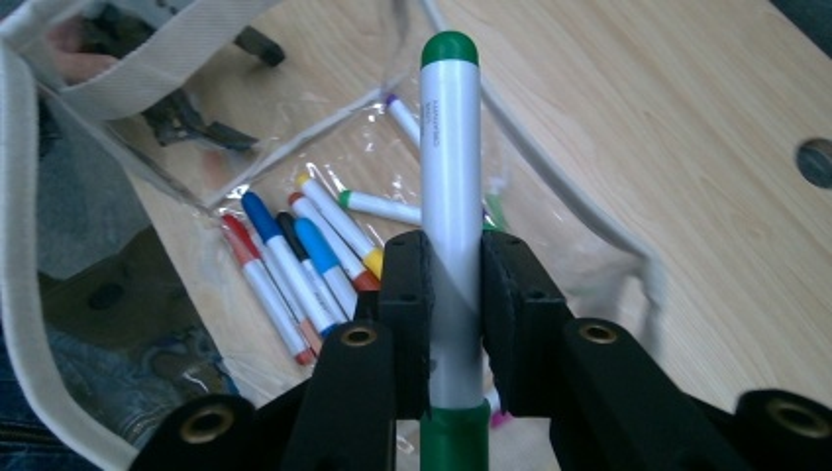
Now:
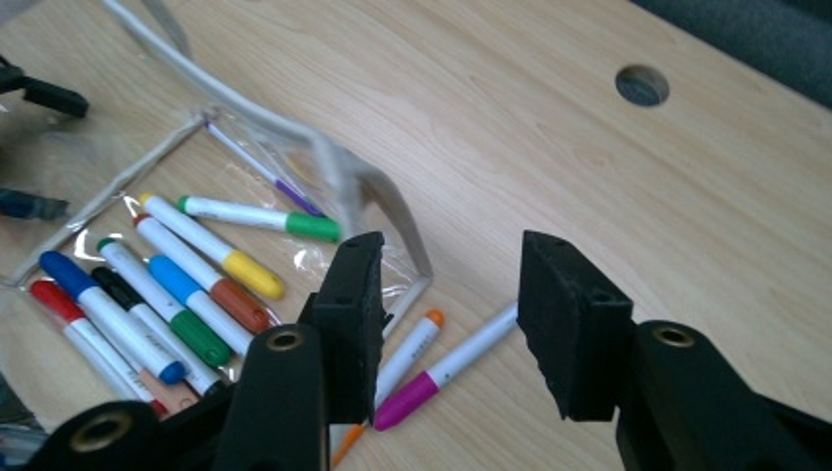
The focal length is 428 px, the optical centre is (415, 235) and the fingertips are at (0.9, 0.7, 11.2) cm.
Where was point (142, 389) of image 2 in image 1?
[299, 336]
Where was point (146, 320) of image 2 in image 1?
[314, 276]
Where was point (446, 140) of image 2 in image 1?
[607, 173]
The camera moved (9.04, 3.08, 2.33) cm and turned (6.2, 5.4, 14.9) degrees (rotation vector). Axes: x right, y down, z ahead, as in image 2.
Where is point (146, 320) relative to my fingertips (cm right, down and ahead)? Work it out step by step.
Same point in image 1: (314, 276)
Lens distortion: small
Corrected for the turn = (314, 276) rotated by (-6.2, -5.4, -14.9) degrees = (289, 356)
Shift in x = 289 − 146 = 143 px
Pixels from centre = 289 − 415 = -126 px
Depth = (focal length × move right − pixels from centre × move ahead) / shift = (428 × 9.04 − (-126) × 2.33) / 143 = (3869.12 − (-293.58)) / 143 = 4162.7 / 143 = 29.1 cm
Right of the camera ≈ -18.5 cm
Down from the camera ≈ 5.9 cm
Offset = (right, down, depth) − fingertips = (-18.5, 5.9, 29.1) − (0.9, 0.7, 11.2) = (-19.4, 5.2, 17.9) cm
Between the fingers? no
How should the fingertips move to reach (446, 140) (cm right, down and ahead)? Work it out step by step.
Same point in image 1: (607, 173)
Lens distortion: small
Corrected for the turn = (607, 173) rotated by (-6.2, -5.4, -14.9) degrees = (543, 181)
Shift in x = 543 − 446 = 97 px
Pixels from centre = 543 − 415 = 128 px
Depth = (focal length × move right − pixels from centre × move ahead) / shift = (428 × 9.04 − 128 × 2.33) / 97 = (3869.12 − 298.24) / 97 = 3570.88 / 97 = 36.8 cm
Right of the camera = (x − centre x) × depth / focal length = (446 − 415) × 36.8 / 428 = 2.7 cm
Down from the camera = (y − centre y) × depth / focal length = (140 − 235) × 36.8 / 428 = -8.2 cm
Offset = (right, down, depth) − fingertips = (2.7, -8.2, 36.8) − (0.9, 0.7, 11.2) = (1.8, -8.9, 25.6) cm
Between the fingers? no
